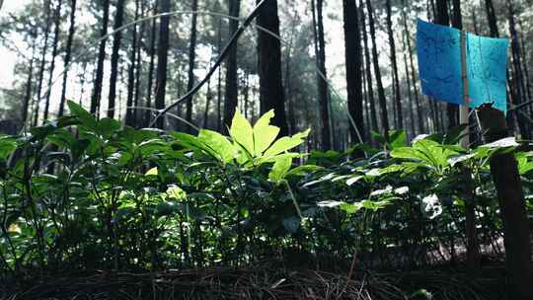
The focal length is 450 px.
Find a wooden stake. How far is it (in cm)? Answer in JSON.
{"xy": [465, 94], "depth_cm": 148.2}
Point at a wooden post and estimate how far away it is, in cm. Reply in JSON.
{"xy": [465, 171], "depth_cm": 129.3}
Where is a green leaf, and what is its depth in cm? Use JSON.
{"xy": [286, 143], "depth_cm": 129.0}
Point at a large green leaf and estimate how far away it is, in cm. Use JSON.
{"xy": [264, 133], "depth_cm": 125.0}
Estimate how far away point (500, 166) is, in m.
1.282
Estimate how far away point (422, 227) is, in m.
1.477
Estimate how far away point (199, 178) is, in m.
1.449
